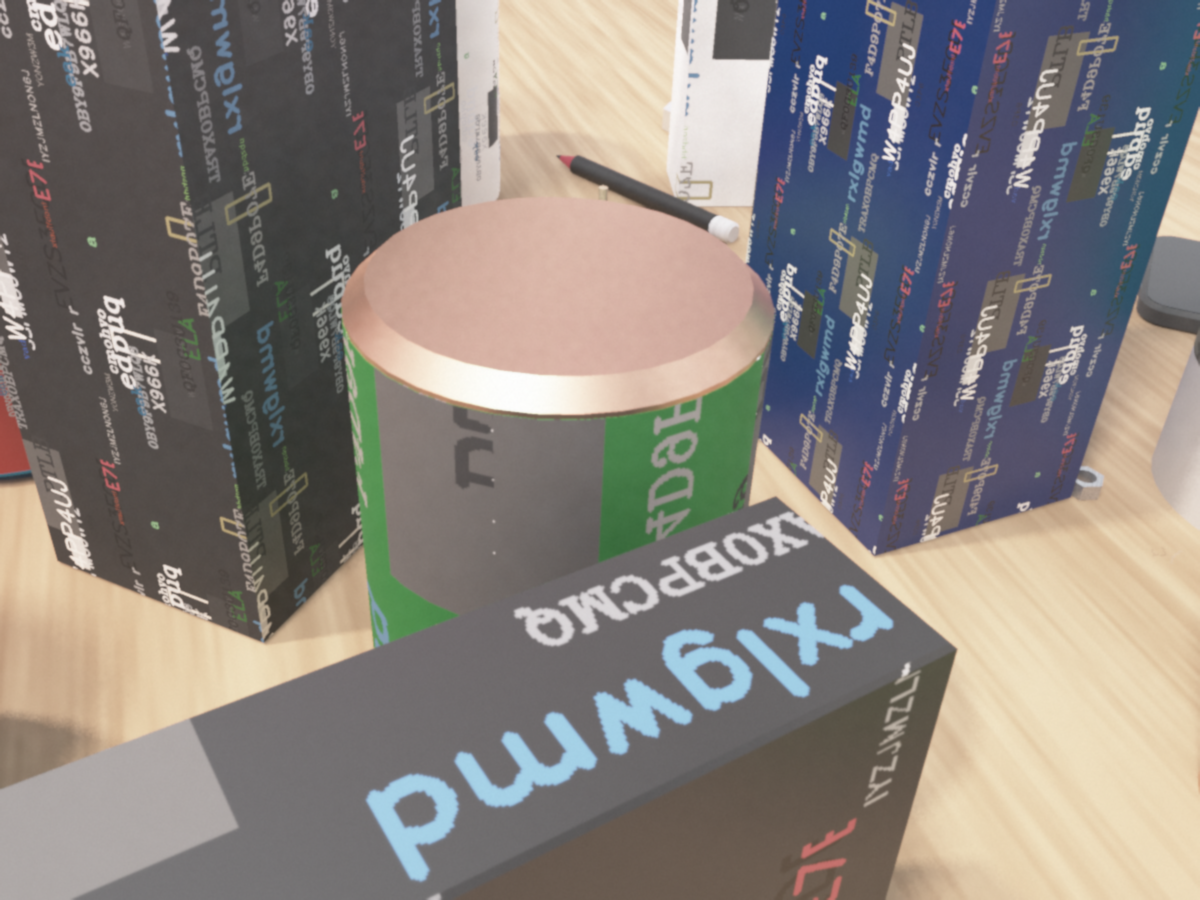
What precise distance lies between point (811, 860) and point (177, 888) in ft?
0.28

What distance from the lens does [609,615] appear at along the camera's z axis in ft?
0.52

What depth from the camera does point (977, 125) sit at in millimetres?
252

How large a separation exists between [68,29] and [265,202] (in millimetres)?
46

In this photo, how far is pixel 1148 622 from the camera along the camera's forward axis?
303mm

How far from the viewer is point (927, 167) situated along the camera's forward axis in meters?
0.27

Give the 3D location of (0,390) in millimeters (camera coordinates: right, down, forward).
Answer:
(-156, -15, 313)

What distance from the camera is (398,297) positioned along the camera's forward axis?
0.645 ft

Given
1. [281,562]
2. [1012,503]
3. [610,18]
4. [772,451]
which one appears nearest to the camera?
[281,562]

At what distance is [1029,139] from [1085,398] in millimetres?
88

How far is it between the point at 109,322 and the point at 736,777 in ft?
0.56

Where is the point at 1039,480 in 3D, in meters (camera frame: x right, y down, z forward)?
(0.121, 0.008, 0.332)

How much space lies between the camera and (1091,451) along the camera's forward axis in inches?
14.35

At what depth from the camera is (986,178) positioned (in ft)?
0.86

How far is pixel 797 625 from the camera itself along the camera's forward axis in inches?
6.19

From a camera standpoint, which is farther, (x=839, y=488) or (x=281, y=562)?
(x=839, y=488)
